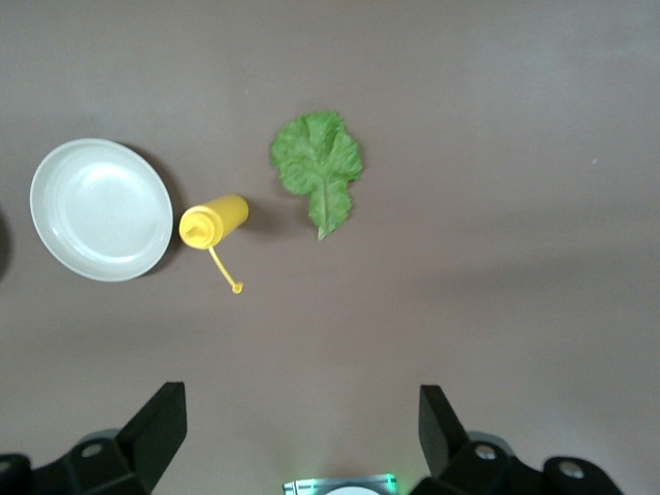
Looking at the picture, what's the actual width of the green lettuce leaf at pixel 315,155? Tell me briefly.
0.111 meters or so.
